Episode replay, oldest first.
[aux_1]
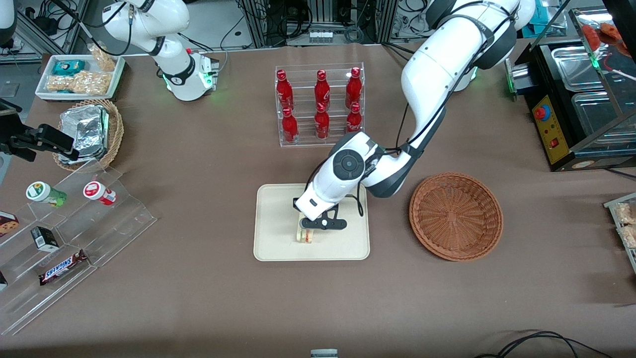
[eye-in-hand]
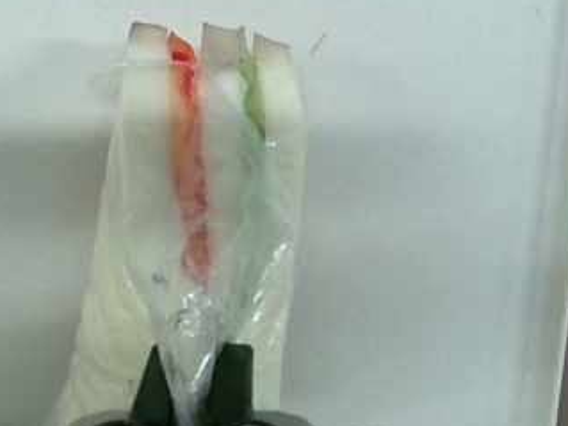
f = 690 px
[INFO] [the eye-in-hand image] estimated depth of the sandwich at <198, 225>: 15.2 centimetres.
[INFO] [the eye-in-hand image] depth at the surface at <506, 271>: 30.4 centimetres.
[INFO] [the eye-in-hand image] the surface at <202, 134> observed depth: 16.0 centimetres.
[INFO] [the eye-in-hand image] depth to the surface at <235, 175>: 15.7 centimetres.
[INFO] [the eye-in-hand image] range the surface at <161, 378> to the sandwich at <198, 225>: 3.3 centimetres.
